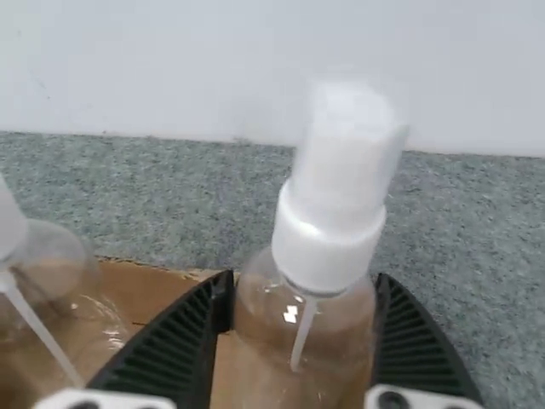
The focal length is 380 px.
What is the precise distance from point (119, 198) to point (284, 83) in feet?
0.441

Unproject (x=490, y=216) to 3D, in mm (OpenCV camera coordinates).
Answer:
(140, 8, 257)

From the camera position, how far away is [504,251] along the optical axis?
23.9 centimetres

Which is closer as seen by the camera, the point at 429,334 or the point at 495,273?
the point at 429,334

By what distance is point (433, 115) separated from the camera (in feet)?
0.859

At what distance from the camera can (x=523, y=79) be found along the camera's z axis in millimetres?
243

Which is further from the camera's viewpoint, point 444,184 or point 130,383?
point 444,184

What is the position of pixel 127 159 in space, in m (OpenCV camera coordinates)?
(-0.108, -0.032, 0.273)

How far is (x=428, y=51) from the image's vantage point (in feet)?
0.757

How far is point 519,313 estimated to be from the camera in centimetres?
21.1

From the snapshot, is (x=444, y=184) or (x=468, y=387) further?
(x=444, y=184)

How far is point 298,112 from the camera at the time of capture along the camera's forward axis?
0.856 feet

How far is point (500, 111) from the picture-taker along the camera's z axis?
0.259 meters

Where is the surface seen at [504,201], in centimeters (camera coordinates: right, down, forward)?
(15.5, -0.3, 26.5)

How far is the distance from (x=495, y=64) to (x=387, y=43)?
0.069 metres

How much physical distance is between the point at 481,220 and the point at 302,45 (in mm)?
161

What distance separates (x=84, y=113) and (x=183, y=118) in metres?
0.067

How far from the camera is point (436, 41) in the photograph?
0.743 ft

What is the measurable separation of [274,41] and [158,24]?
6.7 centimetres

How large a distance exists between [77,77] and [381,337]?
24.2 cm

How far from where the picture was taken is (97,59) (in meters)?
0.236
